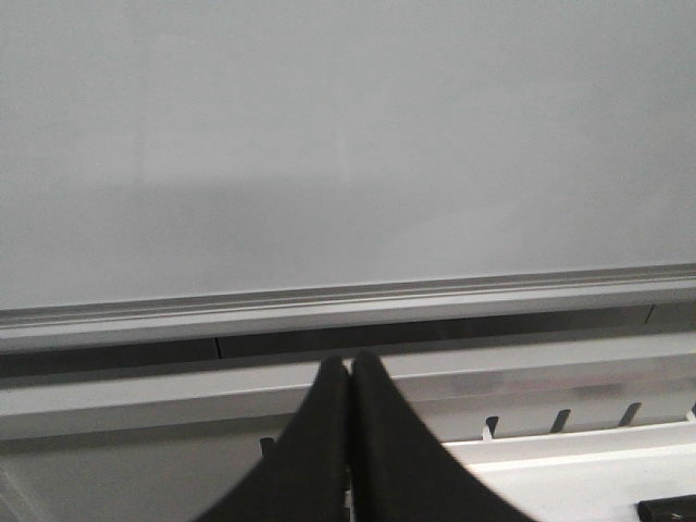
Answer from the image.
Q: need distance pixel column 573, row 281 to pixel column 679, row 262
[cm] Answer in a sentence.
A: The direct distance between pixel column 573, row 281 and pixel column 679, row 262 works out to 7.3cm.
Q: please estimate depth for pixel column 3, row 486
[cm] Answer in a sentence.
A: Relative to the camera, pixel column 3, row 486 sits at a depth of 27.3cm.
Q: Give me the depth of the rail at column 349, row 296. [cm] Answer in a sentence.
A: Along the camera's viewing axis, the rail at column 349, row 296 is 24.7cm out.
